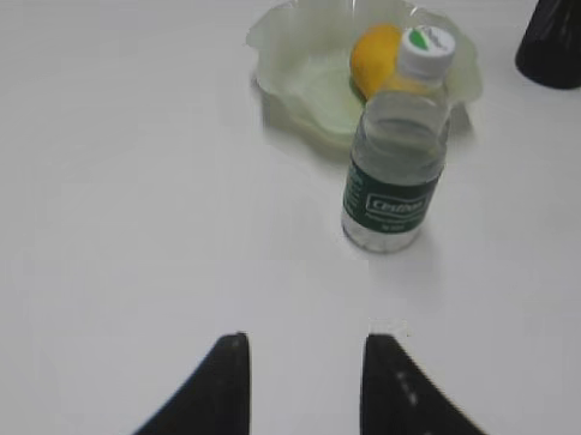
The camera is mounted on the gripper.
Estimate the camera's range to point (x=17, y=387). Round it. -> ~36 cm.
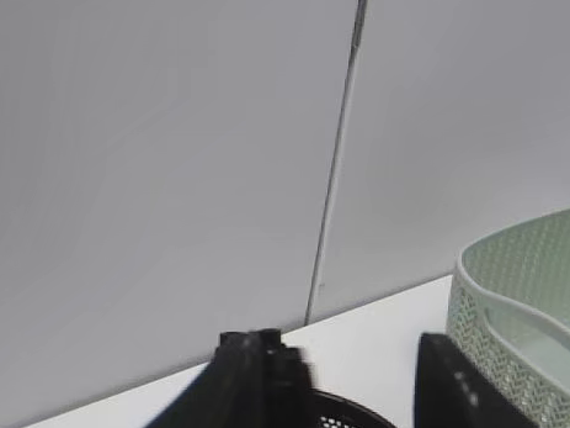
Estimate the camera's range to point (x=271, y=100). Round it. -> ~29 cm.
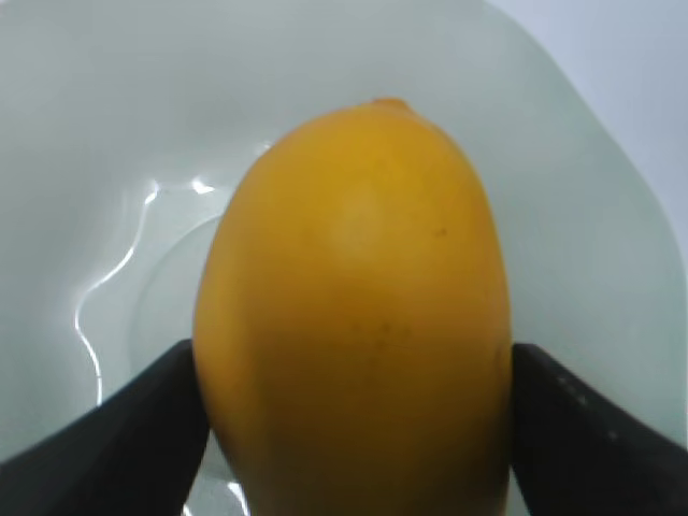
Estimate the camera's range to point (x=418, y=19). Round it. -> ~14 cm.
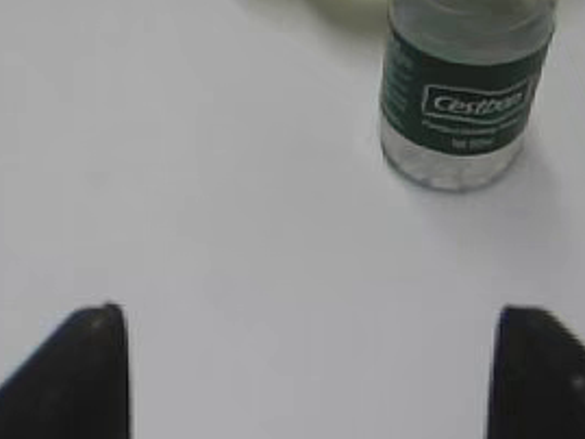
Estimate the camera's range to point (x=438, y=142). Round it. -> ~42 cm.
